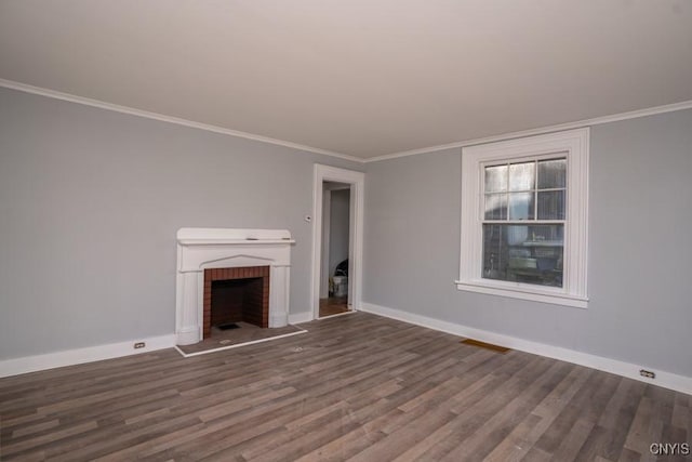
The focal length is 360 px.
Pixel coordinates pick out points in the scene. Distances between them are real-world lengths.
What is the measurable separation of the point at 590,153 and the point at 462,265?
191cm

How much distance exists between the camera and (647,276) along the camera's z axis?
3359mm

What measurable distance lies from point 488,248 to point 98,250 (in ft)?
14.7

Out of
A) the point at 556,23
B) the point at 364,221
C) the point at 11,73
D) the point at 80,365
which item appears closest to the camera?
the point at 556,23

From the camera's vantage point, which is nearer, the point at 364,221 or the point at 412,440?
the point at 412,440

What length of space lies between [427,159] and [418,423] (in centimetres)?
360

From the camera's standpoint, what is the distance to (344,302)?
662 centimetres

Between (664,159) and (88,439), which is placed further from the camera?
(664,159)

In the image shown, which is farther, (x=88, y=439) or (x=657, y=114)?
(x=657, y=114)

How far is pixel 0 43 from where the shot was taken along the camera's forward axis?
2.44 metres

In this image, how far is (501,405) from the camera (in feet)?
9.39

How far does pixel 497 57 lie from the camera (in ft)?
8.06

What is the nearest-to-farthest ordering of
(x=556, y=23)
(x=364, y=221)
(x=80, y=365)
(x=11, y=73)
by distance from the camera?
(x=556, y=23), (x=11, y=73), (x=80, y=365), (x=364, y=221)

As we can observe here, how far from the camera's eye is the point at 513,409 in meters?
2.79

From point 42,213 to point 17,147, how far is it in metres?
0.61

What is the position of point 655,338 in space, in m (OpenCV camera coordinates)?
(2.88, 1.00, 3.31)

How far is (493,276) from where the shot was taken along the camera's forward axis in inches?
181

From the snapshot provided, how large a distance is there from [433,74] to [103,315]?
3.85m

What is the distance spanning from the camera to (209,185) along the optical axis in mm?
4309

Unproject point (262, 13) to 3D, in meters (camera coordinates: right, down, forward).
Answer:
(-0.48, -1.24, 2.04)

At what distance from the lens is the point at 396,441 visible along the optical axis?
233 centimetres

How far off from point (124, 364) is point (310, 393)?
1.95m

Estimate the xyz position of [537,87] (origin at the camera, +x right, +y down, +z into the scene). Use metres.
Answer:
(1.57, -1.18, 2.92)
